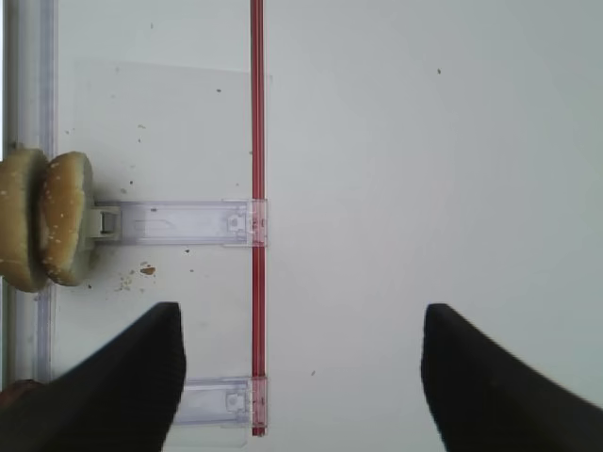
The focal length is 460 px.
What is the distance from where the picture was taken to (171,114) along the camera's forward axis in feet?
1.213

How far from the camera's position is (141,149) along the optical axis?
367mm

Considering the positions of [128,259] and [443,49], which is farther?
[443,49]

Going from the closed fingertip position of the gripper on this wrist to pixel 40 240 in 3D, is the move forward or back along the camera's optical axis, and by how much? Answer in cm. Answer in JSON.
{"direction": "forward", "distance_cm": 16.1}

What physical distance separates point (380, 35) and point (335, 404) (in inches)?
12.09

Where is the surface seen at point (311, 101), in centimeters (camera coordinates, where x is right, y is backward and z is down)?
(0.6, -38.0, -9.1)

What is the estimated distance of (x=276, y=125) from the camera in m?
0.378

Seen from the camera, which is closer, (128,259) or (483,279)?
(128,259)

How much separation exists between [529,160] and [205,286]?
29.3 centimetres

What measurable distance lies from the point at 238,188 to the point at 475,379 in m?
0.302

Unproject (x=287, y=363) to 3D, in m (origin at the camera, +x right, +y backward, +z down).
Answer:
(-0.013, -0.374, 0.123)

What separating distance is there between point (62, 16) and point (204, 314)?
260 millimetres

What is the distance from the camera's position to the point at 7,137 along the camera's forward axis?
34.7cm

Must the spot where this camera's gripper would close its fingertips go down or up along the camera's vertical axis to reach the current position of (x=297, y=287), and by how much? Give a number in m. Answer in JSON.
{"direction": "down", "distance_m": 0.029}

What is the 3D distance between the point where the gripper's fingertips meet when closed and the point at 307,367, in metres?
0.273

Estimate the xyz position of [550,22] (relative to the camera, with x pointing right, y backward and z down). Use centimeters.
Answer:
(21.3, -40.0, -16.4)

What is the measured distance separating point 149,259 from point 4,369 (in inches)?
5.06

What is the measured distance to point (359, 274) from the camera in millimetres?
381

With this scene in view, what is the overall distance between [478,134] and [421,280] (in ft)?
0.437

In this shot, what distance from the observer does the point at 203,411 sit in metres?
0.366

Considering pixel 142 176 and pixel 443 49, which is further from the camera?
pixel 443 49

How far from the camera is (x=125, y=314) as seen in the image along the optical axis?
1.192ft

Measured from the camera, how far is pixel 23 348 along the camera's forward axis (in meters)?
0.355

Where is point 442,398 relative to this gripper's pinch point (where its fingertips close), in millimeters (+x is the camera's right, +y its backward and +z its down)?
(32, 14, 9)

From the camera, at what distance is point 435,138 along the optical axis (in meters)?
0.390
